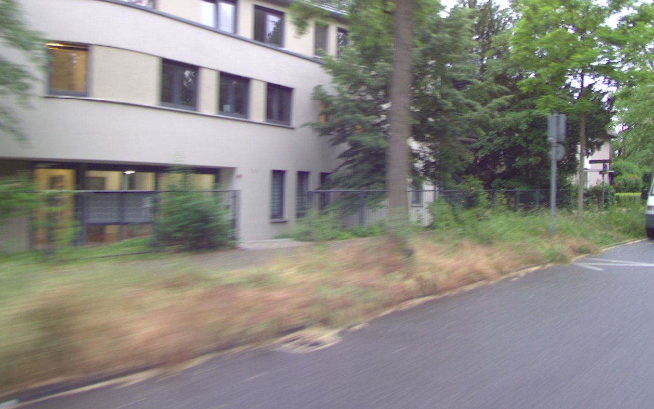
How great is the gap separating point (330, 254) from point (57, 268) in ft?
15.1

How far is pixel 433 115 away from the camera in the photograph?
1541 cm

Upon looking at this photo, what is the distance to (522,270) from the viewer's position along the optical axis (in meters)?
9.02

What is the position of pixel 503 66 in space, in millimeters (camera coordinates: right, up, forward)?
(8158, 6169, 22892)

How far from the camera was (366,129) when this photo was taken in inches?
571

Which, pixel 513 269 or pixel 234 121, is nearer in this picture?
pixel 513 269

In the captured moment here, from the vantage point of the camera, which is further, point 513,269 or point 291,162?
point 291,162

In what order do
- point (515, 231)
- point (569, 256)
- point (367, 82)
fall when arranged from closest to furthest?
point (569, 256) < point (515, 231) < point (367, 82)

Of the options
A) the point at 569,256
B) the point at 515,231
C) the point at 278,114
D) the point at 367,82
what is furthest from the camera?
the point at 278,114

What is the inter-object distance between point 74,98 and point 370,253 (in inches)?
331

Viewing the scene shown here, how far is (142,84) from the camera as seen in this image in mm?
12270

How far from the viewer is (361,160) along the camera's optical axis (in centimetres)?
1530

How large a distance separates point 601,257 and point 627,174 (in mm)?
42147

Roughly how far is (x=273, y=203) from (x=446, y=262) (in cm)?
946

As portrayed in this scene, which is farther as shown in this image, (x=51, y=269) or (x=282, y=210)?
(x=282, y=210)

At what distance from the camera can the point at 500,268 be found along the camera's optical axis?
8.90 m

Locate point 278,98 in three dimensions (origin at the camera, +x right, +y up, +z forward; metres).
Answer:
(-1.72, 3.55, 16.44)

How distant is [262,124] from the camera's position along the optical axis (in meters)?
15.6

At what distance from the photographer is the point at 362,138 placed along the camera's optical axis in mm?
13736

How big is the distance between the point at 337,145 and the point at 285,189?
10.4ft

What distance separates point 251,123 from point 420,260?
8876 millimetres

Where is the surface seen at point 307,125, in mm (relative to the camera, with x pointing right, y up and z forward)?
(-729, 2771, 17335)

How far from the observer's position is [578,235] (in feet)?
39.0
